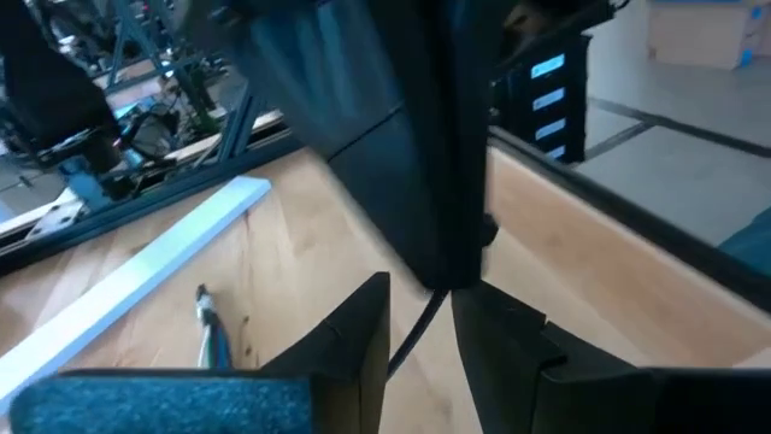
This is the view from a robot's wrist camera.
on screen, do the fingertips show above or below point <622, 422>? above
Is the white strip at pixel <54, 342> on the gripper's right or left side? left
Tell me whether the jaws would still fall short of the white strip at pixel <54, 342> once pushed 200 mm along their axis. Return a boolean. false
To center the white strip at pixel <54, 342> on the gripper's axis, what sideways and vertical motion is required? 248 mm left, 121 mm down
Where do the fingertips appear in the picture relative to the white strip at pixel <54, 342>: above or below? above
